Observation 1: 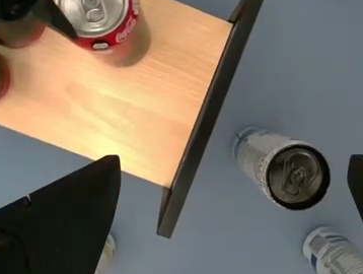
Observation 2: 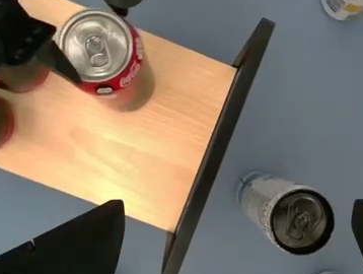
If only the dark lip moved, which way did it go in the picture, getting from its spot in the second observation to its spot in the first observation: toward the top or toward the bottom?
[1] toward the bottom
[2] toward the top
2
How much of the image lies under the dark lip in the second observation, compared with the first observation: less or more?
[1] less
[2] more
1
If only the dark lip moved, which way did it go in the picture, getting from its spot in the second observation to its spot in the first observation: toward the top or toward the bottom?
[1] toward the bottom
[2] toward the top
2
